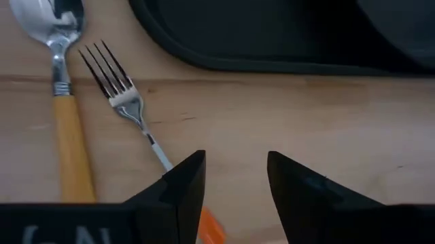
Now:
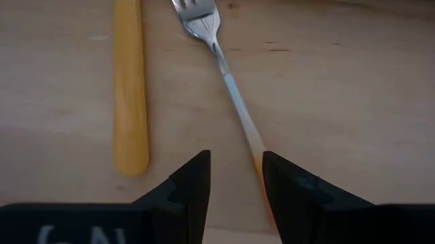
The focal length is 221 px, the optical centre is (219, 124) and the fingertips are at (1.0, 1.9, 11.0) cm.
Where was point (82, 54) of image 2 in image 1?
[24, 142]
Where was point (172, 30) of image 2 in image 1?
[104, 113]
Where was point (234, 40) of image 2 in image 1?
[155, 115]
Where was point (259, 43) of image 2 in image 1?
[176, 115]
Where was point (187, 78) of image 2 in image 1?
[121, 149]
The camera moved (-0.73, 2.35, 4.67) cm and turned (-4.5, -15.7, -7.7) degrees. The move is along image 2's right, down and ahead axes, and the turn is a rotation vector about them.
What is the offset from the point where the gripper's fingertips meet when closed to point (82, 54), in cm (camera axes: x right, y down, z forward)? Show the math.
Same point in image 1: (24, 142)
Lens distortion: small
Without the rotation = (24, 142) rotated by (4.5, 15.7, 7.7) degrees = (113, 105)
Disparity in y = 105 - 54 = 51 px
Pixels from centre = 105 - 124 = -19 px
Depth = (focal length · move down - pixels from centre · move ahead) / disparity = (221 · 2.35 - (-19) · 4.67) / 51 = (519.35 - (-88.73)) / 51 = 608.08 / 51 = 11.9 cm
Right of the camera = (x - centre x) · depth / focal length = (82 - 219) · 11.9 / 221 = -7.4 cm
Down from the camera = (y - centre y) · depth / focal length = (54 - 124) · 11.9 / 221 = -3.8 cm
From the fingertips = (right, down, depth) - fingertips = (-7.4, -3.8, 11.9) - (1.0, 1.9, 11.0) = (-8.4, -5.7, 0.9) cm
Would closing now pinch that exact spot? no
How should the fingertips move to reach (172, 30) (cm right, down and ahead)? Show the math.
Same point in image 1: (104, 113)
Lens distortion: small
Without the rotation = (104, 113) rotated by (4.5, 15.7, 7.7) degrees = (175, 87)
Disparity in y = 87 - 30 = 57 px
Pixels from centre = 87 - 124 = -37 px
Depth = (focal length · move down - pixels from centre · move ahead) / disparity = (221 · 2.35 - (-37) · 4.67) / 57 = (519.35 - (-172.79)) / 57 = 692.14 / 57 = 12.1 cm
Right of the camera = (x - centre x) · depth / focal length = (172 - 219) · 12.1 / 221 = -2.6 cm
Down from the camera = (y - centre y) · depth / focal length = (30 - 124) · 12.1 / 221 = -5.1 cm
From the fingertips = (right, down, depth) - fingertips = (-2.6, -5.1, 12.1) - (1.0, 1.9, 11.0) = (-3.6, -7.0, 1.1) cm
Would closing now pinch that exact spot? no
